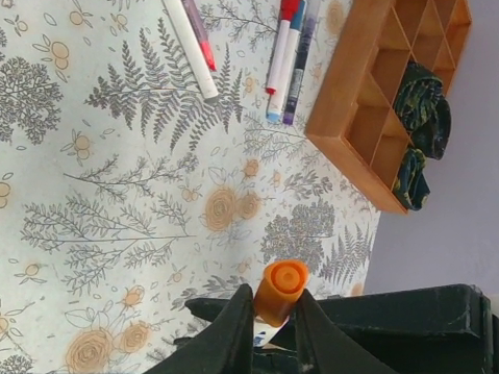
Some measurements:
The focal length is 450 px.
How far is the pen at (309, 20) from where the picture was taken? Measure in inches.
Answer: 18.6
Quick one: is the orange cap under 0.9 inches wide?
Answer: yes
Between the pen at (309, 20) and the orange cap at (285, 273), what's the distance? Measure in inches.
Answer: 16.6
